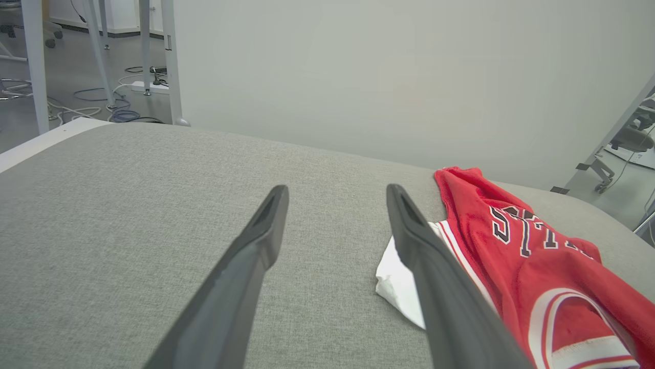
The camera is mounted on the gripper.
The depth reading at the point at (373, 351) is 0.186m.
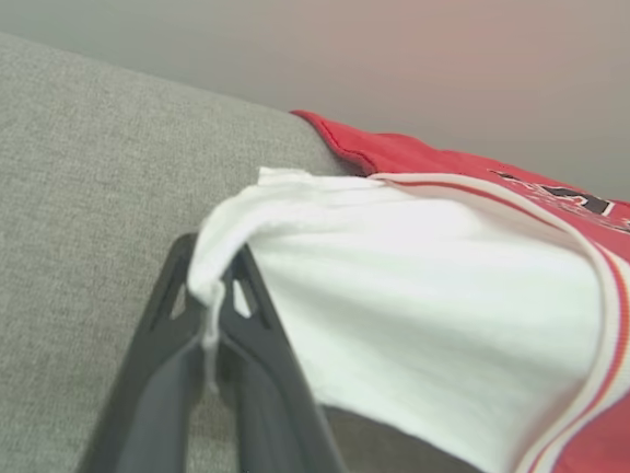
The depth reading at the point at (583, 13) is 0.457m.
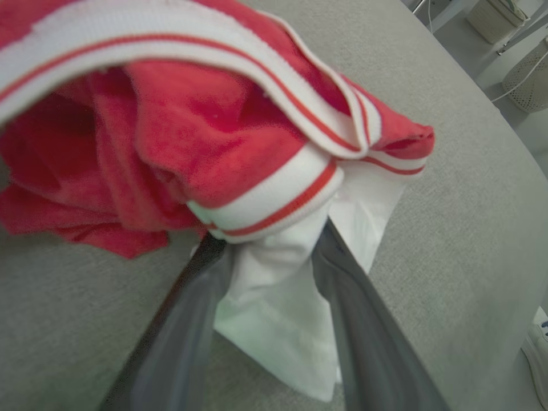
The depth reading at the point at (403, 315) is 0.179m.
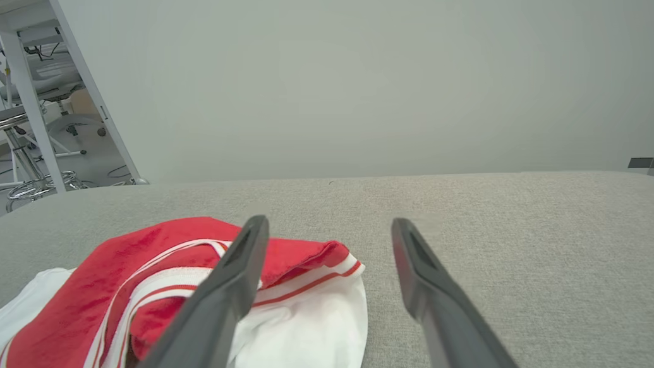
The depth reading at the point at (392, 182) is 0.428m.
